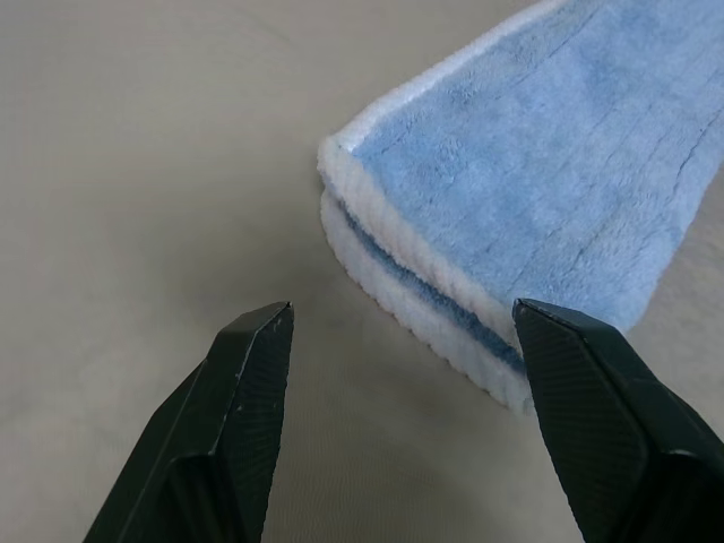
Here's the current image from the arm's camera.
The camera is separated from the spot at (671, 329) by 141 mm.
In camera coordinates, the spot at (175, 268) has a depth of 130 mm.
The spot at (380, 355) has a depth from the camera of 123 mm.
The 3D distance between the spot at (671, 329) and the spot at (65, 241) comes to 189 mm.
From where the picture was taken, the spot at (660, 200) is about 147 mm away.
